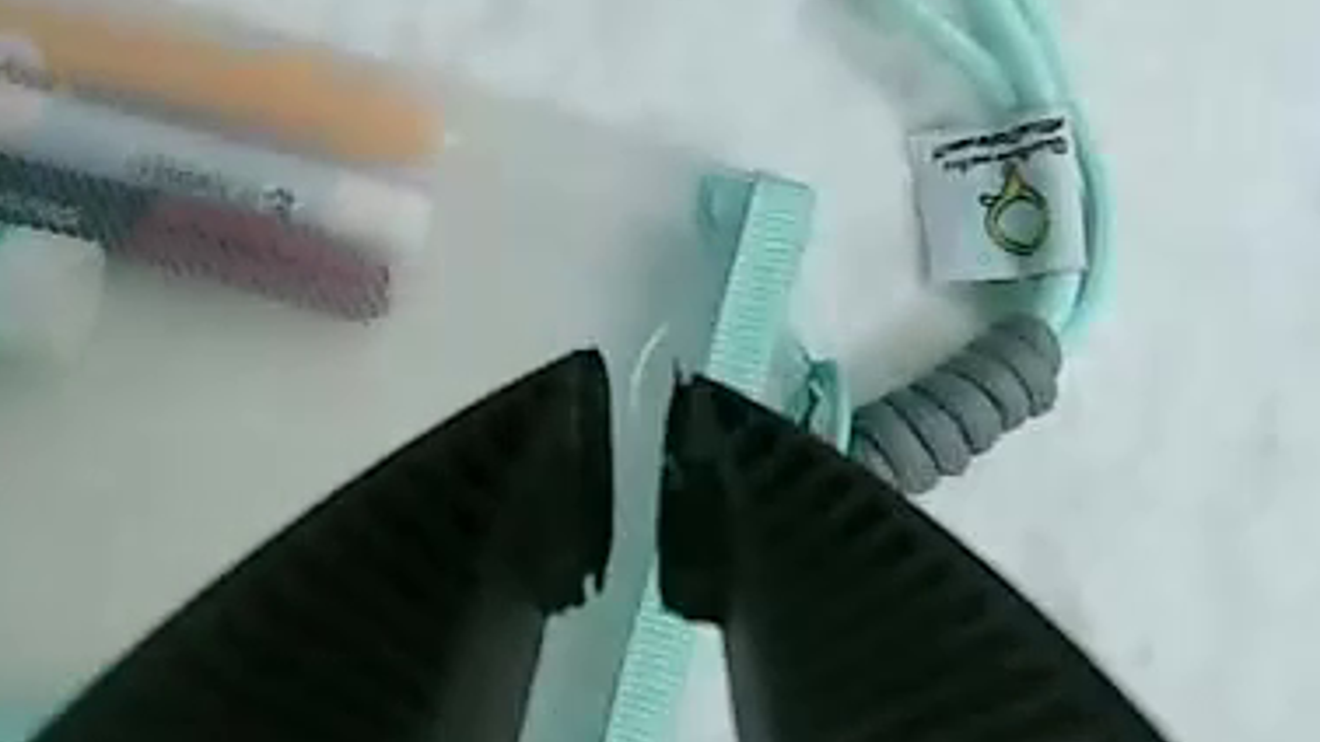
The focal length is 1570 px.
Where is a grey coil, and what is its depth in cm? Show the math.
Location: (922, 435)
Opposite edges: (938, 368), (986, 445)
Span in the image = sqrt((986 - 938)^2 + (445 - 368)^2) = 91 px
True span ≈ 1.4 cm
Depth = focal length * true span / span in the image = 1570 * 1.4 / 91 = 24.2 cm
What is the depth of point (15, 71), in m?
0.260
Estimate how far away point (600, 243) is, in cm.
26.9
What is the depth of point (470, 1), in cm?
27.8
